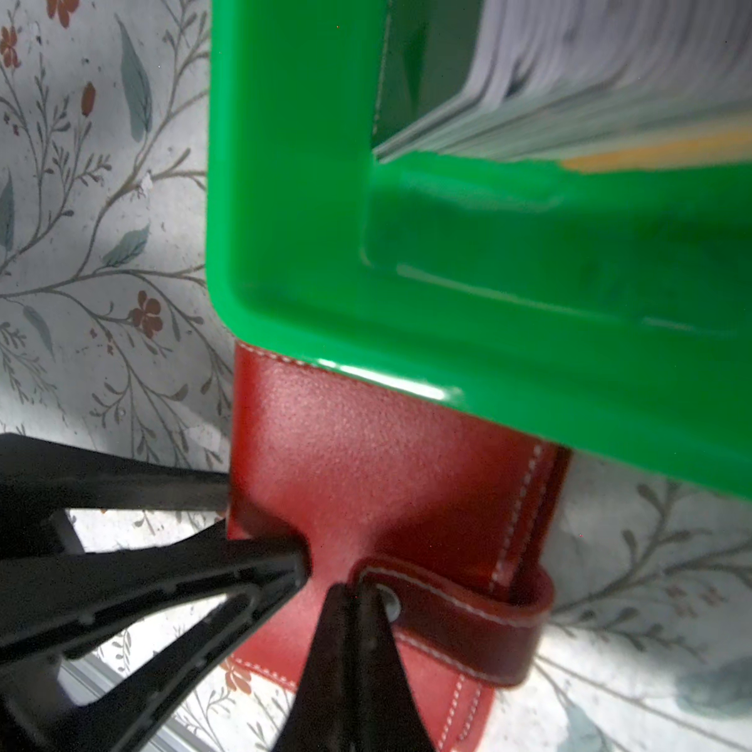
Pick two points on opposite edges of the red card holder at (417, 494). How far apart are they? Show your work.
Real span ~ 7.8 cm
Opposite edges: (229, 511), (548, 611)
Span in the image = sqrt((548 - 229)**2 + (611 - 511)**2) = 334 px
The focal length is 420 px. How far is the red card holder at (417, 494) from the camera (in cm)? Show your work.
Depth = focal length * real span / span in the image = 420 * 7.8 / 334 = 9.8 cm
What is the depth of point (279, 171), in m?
0.071
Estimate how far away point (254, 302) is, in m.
0.072
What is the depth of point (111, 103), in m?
0.132
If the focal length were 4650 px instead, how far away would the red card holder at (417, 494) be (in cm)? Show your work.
Depth = focal length * real span / span in the image = 4650 * 7.8 / 334 = 108.6 cm
